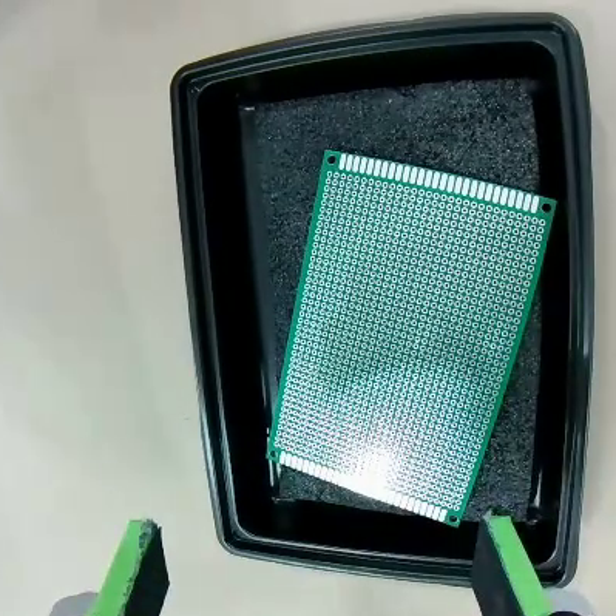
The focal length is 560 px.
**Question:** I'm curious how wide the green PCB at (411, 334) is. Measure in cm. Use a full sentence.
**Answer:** Measured across, the green PCB at (411, 334) comes to 7.9 centimetres.

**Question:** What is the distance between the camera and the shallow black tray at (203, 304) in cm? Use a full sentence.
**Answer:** Seen from the camera, the shallow black tray at (203, 304) lies at a depth of 19.8 centimetres.

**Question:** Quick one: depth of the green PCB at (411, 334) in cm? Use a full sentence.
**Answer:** From where the picture was taken, the green PCB at (411, 334) is about 18.9 centimetres away.

